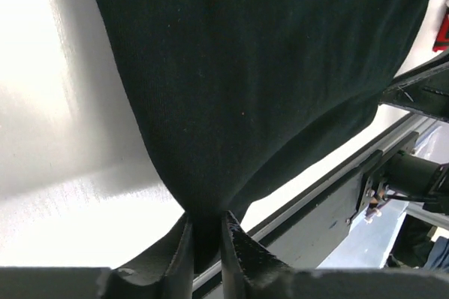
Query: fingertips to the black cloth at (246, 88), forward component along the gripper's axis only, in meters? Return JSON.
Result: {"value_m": 0.067}
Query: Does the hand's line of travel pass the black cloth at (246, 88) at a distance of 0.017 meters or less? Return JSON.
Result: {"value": false}
